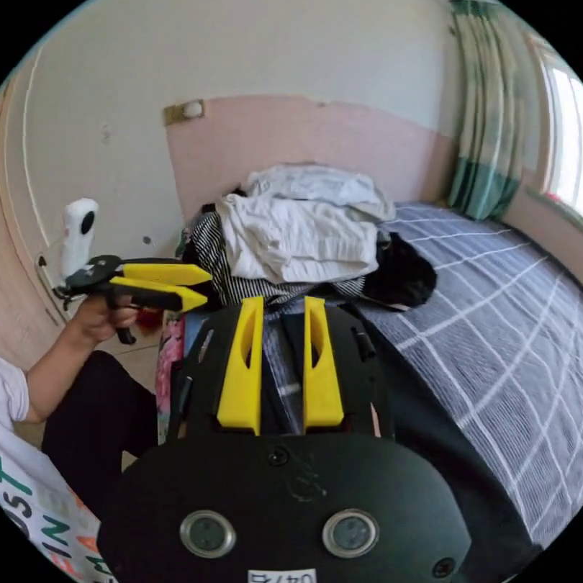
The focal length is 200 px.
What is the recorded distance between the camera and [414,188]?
4.030 feet

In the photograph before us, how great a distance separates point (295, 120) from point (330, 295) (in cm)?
92.9

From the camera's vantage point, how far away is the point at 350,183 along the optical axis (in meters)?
0.75

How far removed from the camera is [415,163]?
110.5 cm

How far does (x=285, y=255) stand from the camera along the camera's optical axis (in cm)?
39.6

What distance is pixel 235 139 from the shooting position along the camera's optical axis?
2.601ft

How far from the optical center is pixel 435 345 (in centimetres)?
36.0

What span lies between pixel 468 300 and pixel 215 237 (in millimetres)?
690

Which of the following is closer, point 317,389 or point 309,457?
point 309,457

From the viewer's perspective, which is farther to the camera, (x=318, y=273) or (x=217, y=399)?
(x=318, y=273)

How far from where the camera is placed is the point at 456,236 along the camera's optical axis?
2.683 ft

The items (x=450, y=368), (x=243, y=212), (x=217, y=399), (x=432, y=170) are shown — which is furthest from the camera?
(x=432, y=170)

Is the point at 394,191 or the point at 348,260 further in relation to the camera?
the point at 394,191

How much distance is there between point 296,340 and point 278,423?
151 mm

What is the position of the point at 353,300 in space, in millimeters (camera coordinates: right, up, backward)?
(145, -20, -464)

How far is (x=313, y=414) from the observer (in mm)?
59

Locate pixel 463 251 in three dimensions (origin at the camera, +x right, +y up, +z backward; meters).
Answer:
(0.758, 0.186, -0.694)

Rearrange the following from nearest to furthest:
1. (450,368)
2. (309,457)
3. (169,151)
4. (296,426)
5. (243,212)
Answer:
(309,457) → (296,426) → (450,368) → (243,212) → (169,151)

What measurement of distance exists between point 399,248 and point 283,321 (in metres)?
0.37

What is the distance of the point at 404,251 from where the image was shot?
0.48m

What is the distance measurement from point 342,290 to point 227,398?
1.341 feet

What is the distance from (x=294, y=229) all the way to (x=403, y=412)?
43.6cm

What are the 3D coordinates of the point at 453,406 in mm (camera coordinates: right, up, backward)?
(293, -203, -258)
